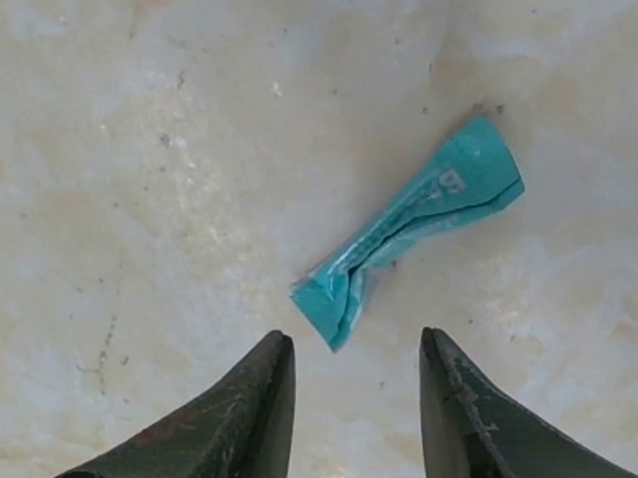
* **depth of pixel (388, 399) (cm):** 21.1
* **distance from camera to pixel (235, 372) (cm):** 11.6
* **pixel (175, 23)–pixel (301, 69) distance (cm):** 3.6
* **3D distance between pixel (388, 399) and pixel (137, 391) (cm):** 8.5
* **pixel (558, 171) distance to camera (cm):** 17.1
